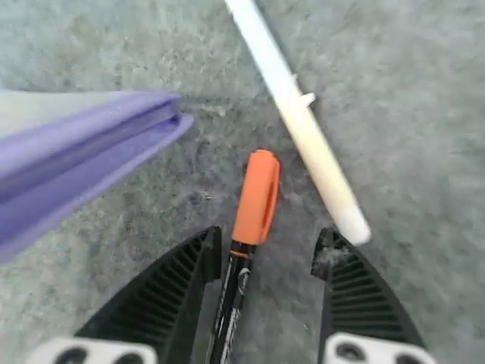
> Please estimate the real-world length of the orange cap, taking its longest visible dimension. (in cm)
4.2 centimeters
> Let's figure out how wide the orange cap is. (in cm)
1.5 centimeters
